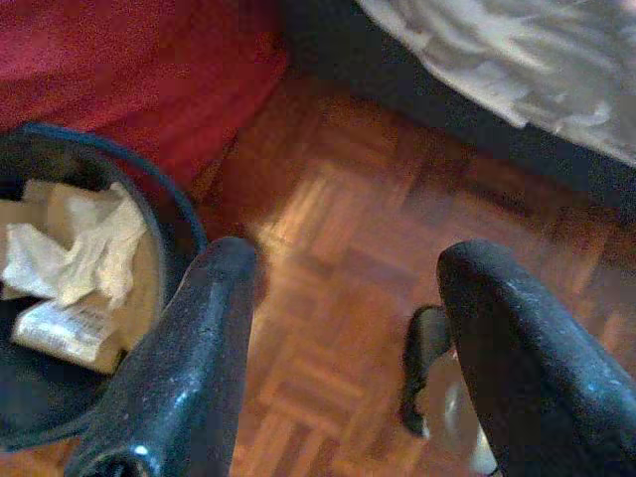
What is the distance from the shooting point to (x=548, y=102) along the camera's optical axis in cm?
39.6

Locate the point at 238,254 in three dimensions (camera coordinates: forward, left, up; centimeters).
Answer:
(9.1, 1.8, -0.4)

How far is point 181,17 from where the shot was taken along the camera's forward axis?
1.419 ft

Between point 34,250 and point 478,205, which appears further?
point 478,205

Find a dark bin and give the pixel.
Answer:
[169,210]

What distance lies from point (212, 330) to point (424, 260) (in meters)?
0.607

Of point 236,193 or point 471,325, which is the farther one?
point 236,193

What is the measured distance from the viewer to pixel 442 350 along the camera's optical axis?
1.921ft

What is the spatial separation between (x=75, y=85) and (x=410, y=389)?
0.576 meters

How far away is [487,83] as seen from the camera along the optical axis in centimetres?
40.4

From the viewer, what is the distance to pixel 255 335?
2.141 feet

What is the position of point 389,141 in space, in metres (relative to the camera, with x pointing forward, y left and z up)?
(0.651, -0.118, 0.159)

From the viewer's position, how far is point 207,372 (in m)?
0.060

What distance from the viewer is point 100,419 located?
54 mm

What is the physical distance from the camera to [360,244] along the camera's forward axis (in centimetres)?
64.8

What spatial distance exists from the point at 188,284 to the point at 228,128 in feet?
1.884

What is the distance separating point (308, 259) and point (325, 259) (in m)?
0.028

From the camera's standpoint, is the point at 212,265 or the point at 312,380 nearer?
the point at 212,265
